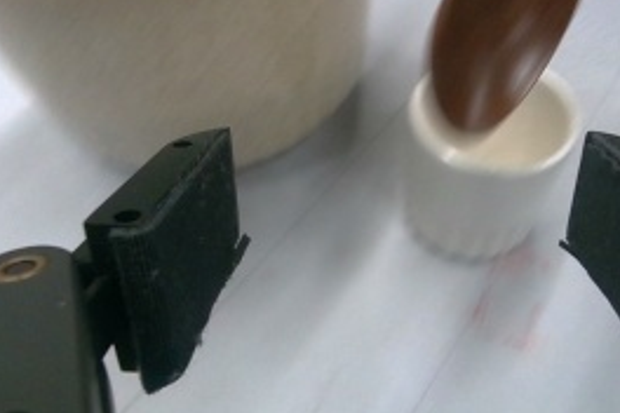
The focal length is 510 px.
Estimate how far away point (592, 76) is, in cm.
30.5
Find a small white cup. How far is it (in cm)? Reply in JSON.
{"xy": [475, 174], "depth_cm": 18.0}
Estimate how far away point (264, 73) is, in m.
0.20
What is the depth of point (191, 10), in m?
0.17
